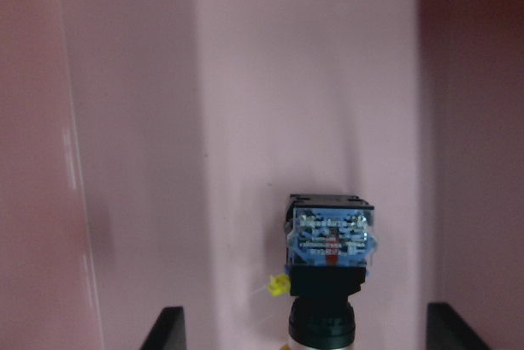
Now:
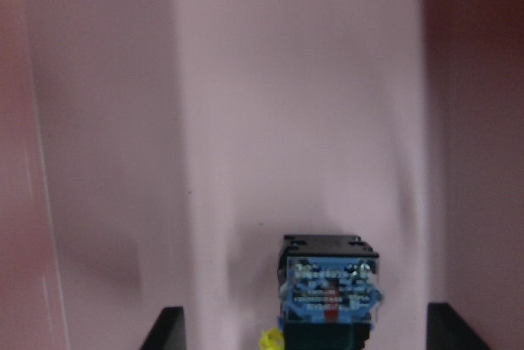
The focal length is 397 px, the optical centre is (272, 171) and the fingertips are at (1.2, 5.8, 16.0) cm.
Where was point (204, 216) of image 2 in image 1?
[219, 177]
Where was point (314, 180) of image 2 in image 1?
[318, 146]
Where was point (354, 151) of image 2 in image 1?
[353, 119]
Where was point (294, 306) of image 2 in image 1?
[299, 251]
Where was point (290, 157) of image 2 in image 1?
[296, 124]
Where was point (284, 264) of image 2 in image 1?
[290, 216]
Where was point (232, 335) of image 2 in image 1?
[243, 282]
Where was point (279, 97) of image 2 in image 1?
[287, 70]
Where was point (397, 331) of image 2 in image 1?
[389, 282]
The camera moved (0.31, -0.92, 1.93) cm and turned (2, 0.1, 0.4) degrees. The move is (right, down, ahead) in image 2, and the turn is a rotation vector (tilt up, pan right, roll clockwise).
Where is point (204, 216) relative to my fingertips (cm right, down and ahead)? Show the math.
Match in image 1: (219, 177)
Lens distortion: small
With the camera's turn undone = (219, 177) rotated by (-2, -0.1, -0.4) degrees = (218, 191)
Parallax in y = 191 - 216 = -25 px
Pixels from centre = 191 - 171 = 20 px
Depth = (focal length * move down - pixels from centre * move ahead) / parallax = (397 * (-0.92) - 20 * 1.93) / (-25) = (-365.24 - 38.6) / (-25) = -403.84 / (-25) = 16.2 cm
Right of the camera = (x - centre x) * depth / focal length = (204 - 272) * 16.2 / 397 = -2.8 cm
Down from the camera = (y - centre y) * depth / focal length = (216 - 171) * 16.2 / 397 = 1.8 cm
Offset = (right, down, depth) - fingertips = (-2.8, 1.8, 16.2) - (1.2, 5.8, 16.0) = (-4.0, -4.0, 0.2) cm
Would closing now pinch that exact spot? no
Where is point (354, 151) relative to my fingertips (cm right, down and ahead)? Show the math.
Match in image 1: (353, 119)
Lens distortion: small
With the camera's turn undone = (353, 119) rotated by (-2, -0.1, -0.4) degrees = (352, 132)
Parallax in y = 132 - 151 = -19 px
Pixels from centre = 132 - 171 = -39 px
Depth = (focal length * move down - pixels from centre * move ahead) / parallax = (397 * (-0.92) - (-39) * 1.93) / (-19) = (-365.24 - (-75.27)) / (-19) = -289.97 / (-19) = 15.3 cm
Right of the camera = (x - centre x) * depth / focal length = (354 - 272) * 15.3 / 397 = 3.2 cm
Down from the camera = (y - centre y) * depth / focal length = (151 - 171) * 15.3 / 397 = -0.8 cm
Offset = (right, down, depth) - fingertips = (3.2, -0.8, 15.3) - (1.2, 5.8, 16.0) = (2.0, -6.6, -0.7) cm
Would closing now pinch that exact spot? no
